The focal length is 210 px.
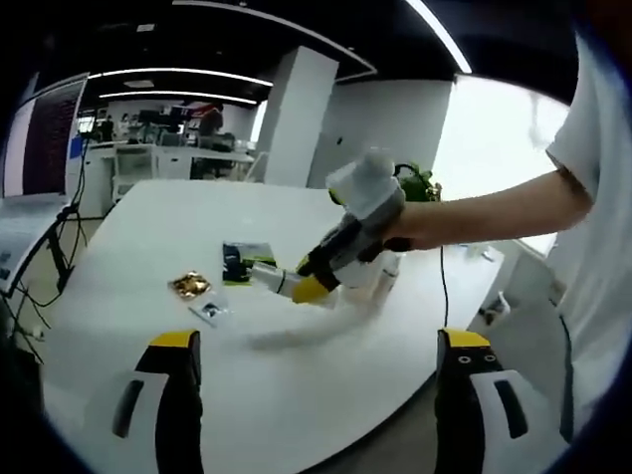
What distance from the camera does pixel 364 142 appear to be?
121.91 inches

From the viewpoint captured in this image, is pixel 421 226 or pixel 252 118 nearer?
pixel 421 226

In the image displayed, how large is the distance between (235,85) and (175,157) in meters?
4.22

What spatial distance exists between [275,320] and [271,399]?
13.8cm

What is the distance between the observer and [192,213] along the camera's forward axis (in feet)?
1.95

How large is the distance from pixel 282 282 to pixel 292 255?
26.0 cm

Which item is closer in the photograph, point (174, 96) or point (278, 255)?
point (278, 255)

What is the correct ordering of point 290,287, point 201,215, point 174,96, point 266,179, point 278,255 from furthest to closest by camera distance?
1. point 174,96
2. point 266,179
3. point 201,215
4. point 278,255
5. point 290,287

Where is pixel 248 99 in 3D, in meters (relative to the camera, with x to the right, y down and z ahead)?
(-1.935, -3.897, 4.833)

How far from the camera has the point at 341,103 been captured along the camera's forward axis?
3390 mm

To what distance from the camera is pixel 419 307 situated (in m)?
0.43

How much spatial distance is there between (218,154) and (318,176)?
83.89 inches

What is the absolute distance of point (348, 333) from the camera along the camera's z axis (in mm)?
323

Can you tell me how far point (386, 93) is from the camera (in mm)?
2634

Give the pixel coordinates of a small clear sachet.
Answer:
[209,312]

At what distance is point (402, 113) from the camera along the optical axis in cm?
249.5

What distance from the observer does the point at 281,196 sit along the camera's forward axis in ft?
3.30

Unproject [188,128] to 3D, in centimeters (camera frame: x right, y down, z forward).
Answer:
(-284.4, -239.2, 361.5)
